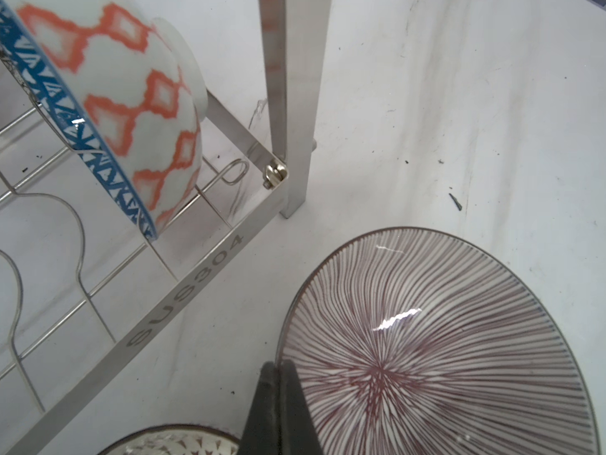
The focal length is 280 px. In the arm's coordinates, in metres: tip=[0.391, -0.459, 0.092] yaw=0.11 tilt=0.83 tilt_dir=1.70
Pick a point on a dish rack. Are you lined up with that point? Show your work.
Dish rack: at (296, 23)
Where the gripper would land if lowered vertically: (279, 359)
Offset right in the image ≈ 0.005 m
Offset up in the image ≈ 0.086 m
Image right, in the arm's axes = (cos(yaw), sin(yaw)) = (cos(0.11), sin(0.11)) = (0.994, 0.110)
Image up, in the arm's axes = (-sin(yaw), cos(yaw)) = (-0.110, 0.994)
Move = offset right × image right + offset up × image up = 0.005 × (0.994, 0.110) + 0.086 × (-0.110, 0.994) = (-0.004, 0.086) m
Goal = tip + move = (0.391, -0.459) + (-0.004, 0.086) = (0.387, -0.373) m
Length of the move = √((-0.004)² + 0.086²) = 0.086 m
Lined up (within 0.02 m)? 0.086 ≥ 0.02, so no
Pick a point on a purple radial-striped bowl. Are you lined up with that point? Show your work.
Purple radial-striped bowl: at (426, 348)
Where the gripper would land if lowered vertically: (279, 359)
Offset right in the image ≈ 0.073 m
Offset up in the image ≈ 0.007 m
Image right, in the arm's axes = (cos(yaw), sin(yaw)) = (cos(0.11), sin(0.11)) = (0.994, 0.110)
Image up, in the arm's axes = (-sin(yaw), cos(yaw)) = (-0.110, 0.994)
Move = offset right × image right + offset up × image up = 0.073 × (0.994, 0.110) + 0.007 × (-0.110, 0.994) = (0.072, 0.015) m
Goal = tip + move = (0.391, -0.459) + (0.072, 0.015) = (0.463, -0.444) m
Length of the move = √(0.072² + 0.015²) = 0.074 m
Lined up (within 0.02 m)? 0.074 ≥ 0.02, so no
